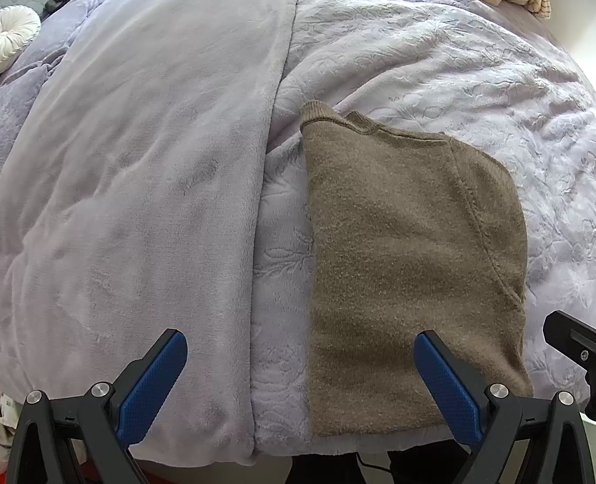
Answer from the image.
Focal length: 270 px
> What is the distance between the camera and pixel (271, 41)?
approximately 29.4 cm
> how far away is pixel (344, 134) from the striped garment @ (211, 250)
striped garment not visible
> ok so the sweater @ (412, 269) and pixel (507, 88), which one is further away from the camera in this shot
pixel (507, 88)
